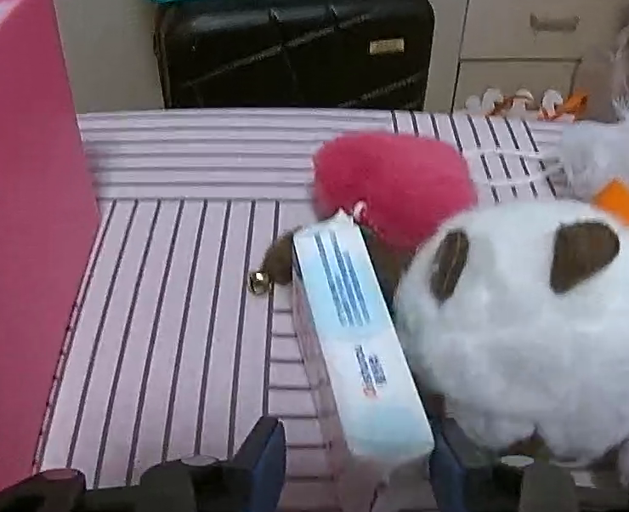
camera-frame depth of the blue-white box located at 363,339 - 0.164 m
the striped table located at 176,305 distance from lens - 0.224 m
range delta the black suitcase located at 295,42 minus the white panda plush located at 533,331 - 0.596 m
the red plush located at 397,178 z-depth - 0.226 m
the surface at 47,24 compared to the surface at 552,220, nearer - the surface at 552,220
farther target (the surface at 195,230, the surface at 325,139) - the surface at 325,139
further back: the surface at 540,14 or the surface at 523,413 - the surface at 540,14
